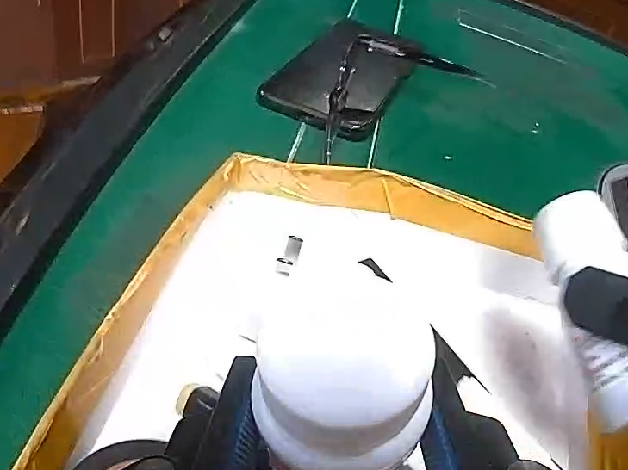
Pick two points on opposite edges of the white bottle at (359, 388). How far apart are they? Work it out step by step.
True span ≈ 2.9 cm
Opposite edges: (254, 379), (431, 395)
Apparent span = √((431 - 254)² + (395 - 379)²) = 178 px
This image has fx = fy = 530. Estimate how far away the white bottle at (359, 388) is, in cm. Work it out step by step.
Depth = focal length · true span / apparent span = 530 · 2.9 / 178 = 8.6 cm
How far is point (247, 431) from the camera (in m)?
0.094
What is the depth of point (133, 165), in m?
0.259
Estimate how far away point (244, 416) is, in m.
0.094
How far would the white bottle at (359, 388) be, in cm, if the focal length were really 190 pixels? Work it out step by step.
Depth = focal length · true span / apparent span = 190 · 2.9 / 178 = 3.1 cm
